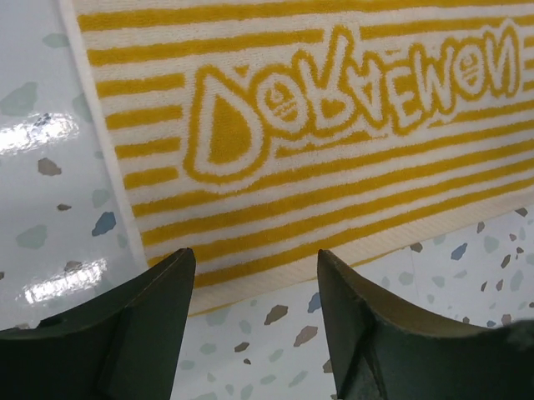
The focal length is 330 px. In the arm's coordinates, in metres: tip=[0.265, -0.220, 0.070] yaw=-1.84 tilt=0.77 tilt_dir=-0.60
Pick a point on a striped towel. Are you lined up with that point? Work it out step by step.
Striped towel: pixel (277, 131)
Spot straight below the gripper: (231, 233)
Gap right in the picture: about 0.028 m
Gap up in the picture: about 0.061 m
Picture right, in the arm's axes = (cos(yaw), sin(yaw)) = (cos(-1.84), sin(-1.84)) = (-0.266, -0.964)
Picture up, in the arm's axes = (-sin(yaw), cos(yaw)) = (0.964, -0.266)
Move = gap right * picture right + gap up * picture up = 0.028 * (-0.266, -0.964) + 0.061 * (0.964, -0.266) = (0.051, -0.043) m
Target = tip + move = (0.265, -0.220) + (0.051, -0.043) = (0.316, -0.263) m
Distance to move = sqrt(0.051^2 + (-0.043)^2) = 0.067 m
Lined up (within 0.02 m)? 0.067 >= 0.02, so no
